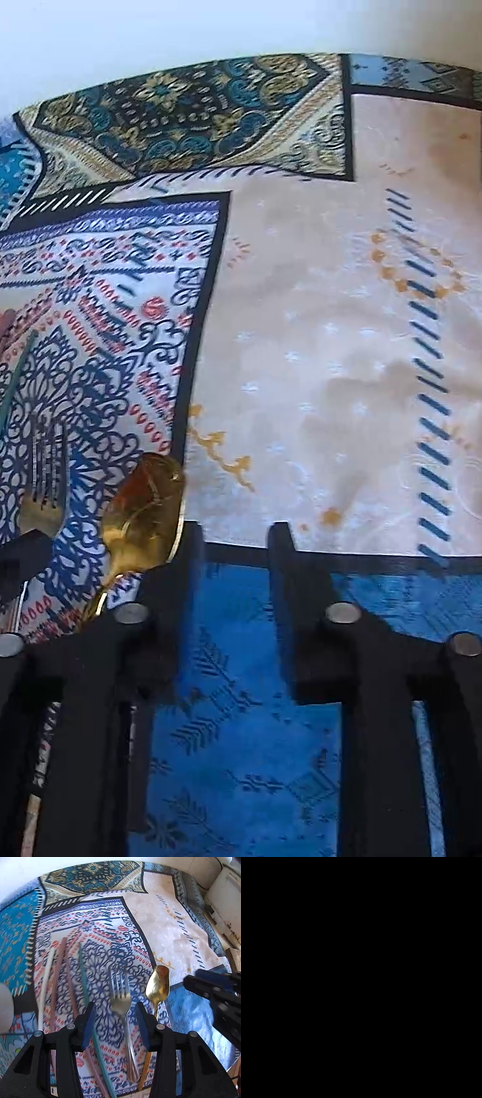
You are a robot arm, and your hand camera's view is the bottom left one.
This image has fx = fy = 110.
<question>Assess if the silver fork located at (121, 1003) is at a larger distance from the camera than the surface at (176, 939).
a. Yes
b. No</question>
<answer>b</answer>
<question>Assess if the surface at (96, 910) is at a larger distance from the camera than the surface at (56, 968).
a. No
b. Yes</question>
<answer>b</answer>
<question>Assess if the surface at (163, 904) is at a larger distance from the camera than the surface at (45, 1036).
a. No
b. Yes</question>
<answer>b</answer>
<question>Assess if the surface at (149, 920) is at a larger distance from the camera than the surface at (99, 1003).
a. No
b. Yes</question>
<answer>b</answer>
